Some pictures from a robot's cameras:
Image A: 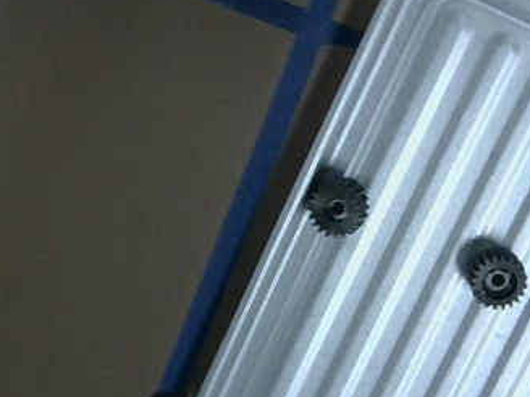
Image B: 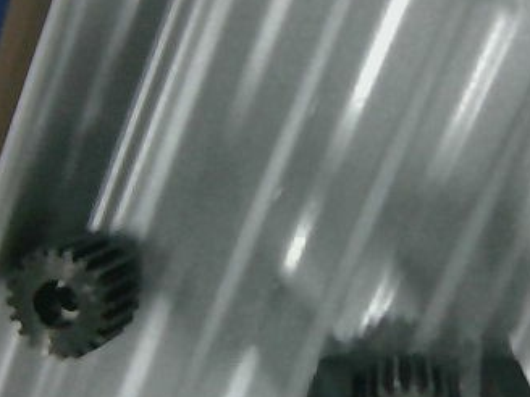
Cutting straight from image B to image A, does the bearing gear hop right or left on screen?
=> right
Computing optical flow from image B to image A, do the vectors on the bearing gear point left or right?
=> right
